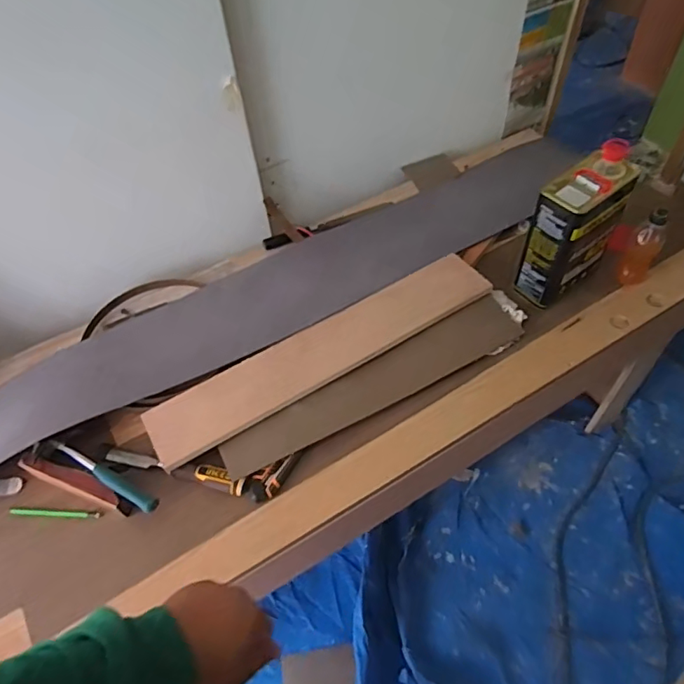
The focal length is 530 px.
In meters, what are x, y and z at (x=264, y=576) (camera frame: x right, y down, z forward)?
(-0.119, 0.360, 0.821)

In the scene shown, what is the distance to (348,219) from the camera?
1.193m

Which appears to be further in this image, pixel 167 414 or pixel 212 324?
pixel 212 324

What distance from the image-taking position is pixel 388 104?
116.6 centimetres

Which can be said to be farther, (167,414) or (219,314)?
(219,314)

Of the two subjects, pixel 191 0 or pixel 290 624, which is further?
pixel 290 624

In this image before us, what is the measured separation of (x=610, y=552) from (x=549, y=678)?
1.092 feet

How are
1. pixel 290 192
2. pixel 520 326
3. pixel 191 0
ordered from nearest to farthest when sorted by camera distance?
pixel 191 0 → pixel 520 326 → pixel 290 192

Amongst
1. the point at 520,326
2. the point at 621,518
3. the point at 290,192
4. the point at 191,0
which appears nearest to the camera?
the point at 191,0

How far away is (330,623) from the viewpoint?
1276 millimetres

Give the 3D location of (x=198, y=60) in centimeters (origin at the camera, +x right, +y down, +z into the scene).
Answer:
(-23.7, -46.6, 88.4)

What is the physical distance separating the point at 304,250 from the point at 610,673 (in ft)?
3.724

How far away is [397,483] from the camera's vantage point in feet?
2.855

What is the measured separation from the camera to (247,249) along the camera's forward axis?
3.805 feet

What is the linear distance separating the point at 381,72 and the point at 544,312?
599 millimetres

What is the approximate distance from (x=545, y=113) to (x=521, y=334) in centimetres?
78.0

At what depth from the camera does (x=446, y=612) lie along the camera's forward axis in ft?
4.157

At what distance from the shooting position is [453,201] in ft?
3.891

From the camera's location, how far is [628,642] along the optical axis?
47.05 inches

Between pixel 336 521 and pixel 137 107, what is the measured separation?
2.474ft

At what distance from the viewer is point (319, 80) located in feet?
3.562

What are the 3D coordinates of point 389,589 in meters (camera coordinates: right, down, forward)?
(0.112, 0.586, 1.263)

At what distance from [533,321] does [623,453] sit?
73.7 cm
